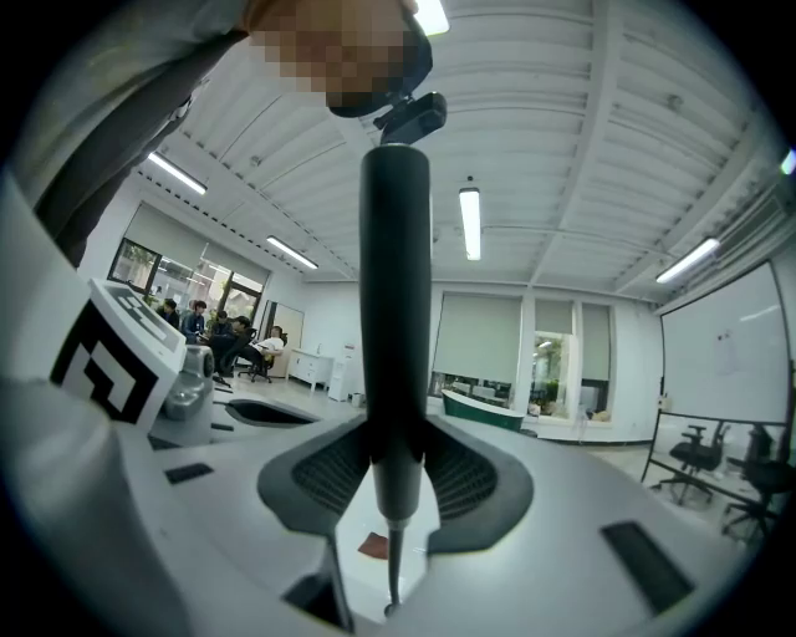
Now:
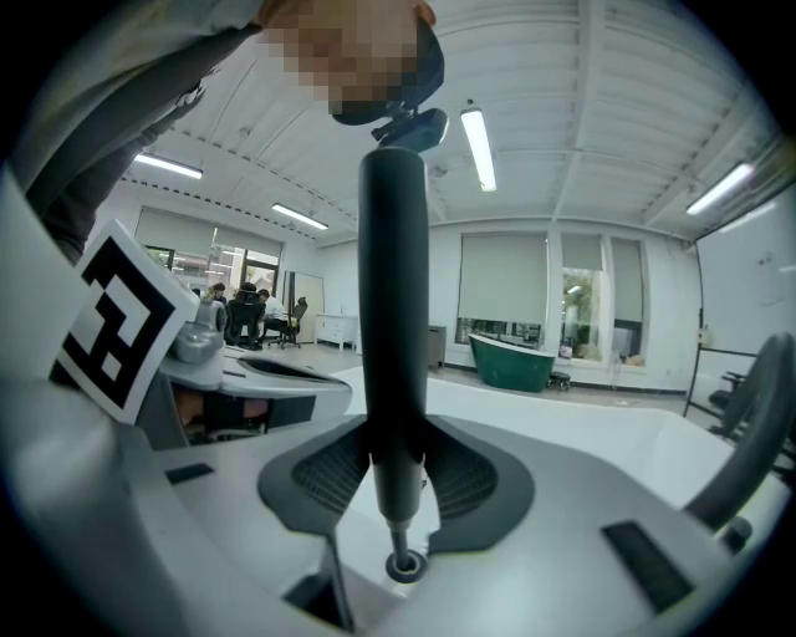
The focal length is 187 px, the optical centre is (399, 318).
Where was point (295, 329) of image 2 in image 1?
[268, 363]
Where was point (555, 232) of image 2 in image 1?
[530, 297]
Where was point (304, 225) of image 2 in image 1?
[294, 260]
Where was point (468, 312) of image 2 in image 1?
[442, 367]
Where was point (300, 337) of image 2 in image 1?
[272, 371]
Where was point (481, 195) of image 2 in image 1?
[466, 262]
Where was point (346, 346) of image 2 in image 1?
[318, 386]
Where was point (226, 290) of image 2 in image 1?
[207, 308]
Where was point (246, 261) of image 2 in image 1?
[231, 283]
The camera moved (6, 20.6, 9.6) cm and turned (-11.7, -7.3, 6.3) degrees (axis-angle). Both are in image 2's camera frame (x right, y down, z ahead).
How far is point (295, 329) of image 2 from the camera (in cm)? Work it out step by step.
In image 1: (268, 363)
Lens distortion: too large to triangulate
Depth by eye ≈ 355.5 cm
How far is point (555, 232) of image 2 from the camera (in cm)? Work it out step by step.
In image 1: (530, 297)
Lens distortion: too large to triangulate
Depth by eye ≈ 241.2 cm
